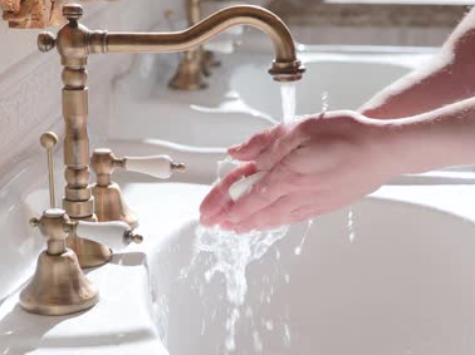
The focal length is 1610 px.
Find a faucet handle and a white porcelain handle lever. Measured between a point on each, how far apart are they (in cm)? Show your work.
Faucet handle: pixel (133, 164), depth: about 154.6 cm
White porcelain handle lever: pixel (108, 233), depth: about 141.3 cm
Gap in the image plane: about 6.1 cm
Depth gap = 154.6 - 141.3 = 13.3 cm
Straight-line distance = sqrt(gap in the image plane^2 + depth gap^2) = sqrt(6.1^2 + 13.3^2) = 14.6 cm
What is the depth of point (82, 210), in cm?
146.1
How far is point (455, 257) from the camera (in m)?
1.640
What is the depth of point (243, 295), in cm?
166.5
